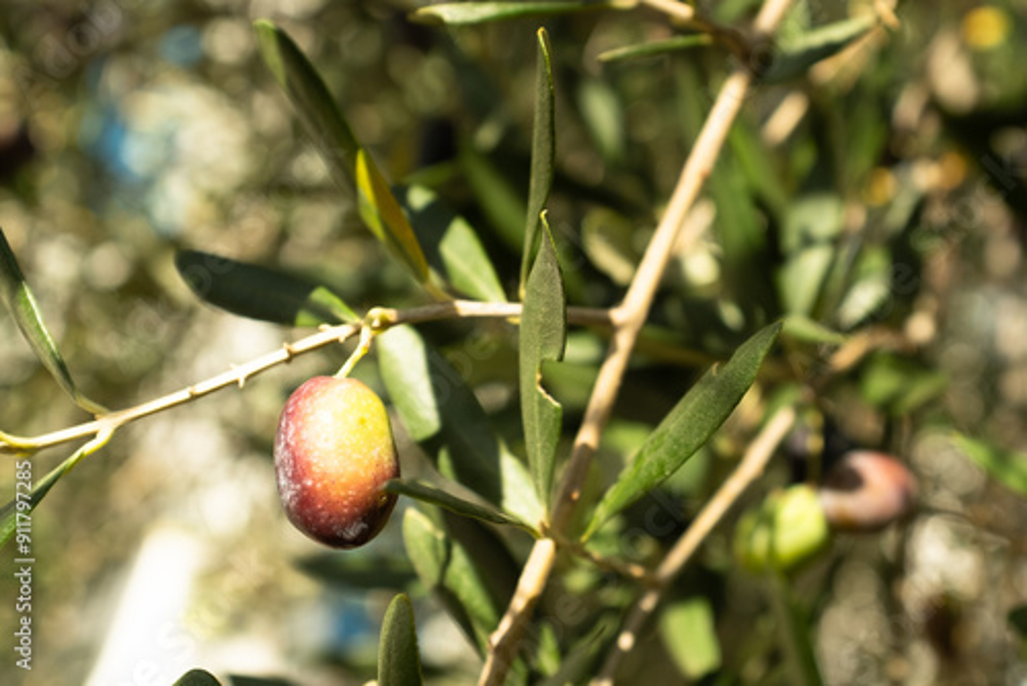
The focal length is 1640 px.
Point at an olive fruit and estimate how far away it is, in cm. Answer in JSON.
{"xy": [335, 461], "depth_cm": 21.9}
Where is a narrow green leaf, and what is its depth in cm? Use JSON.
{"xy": [533, 358], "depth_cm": 22.8}
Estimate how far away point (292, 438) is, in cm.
22.2
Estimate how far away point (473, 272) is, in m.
0.265
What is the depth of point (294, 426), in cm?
22.3
